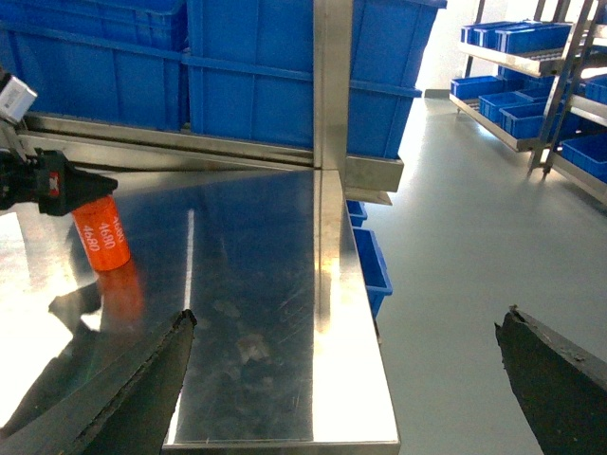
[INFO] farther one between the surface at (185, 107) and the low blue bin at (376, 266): the low blue bin at (376, 266)
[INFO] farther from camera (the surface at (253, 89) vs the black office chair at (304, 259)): black office chair not visible
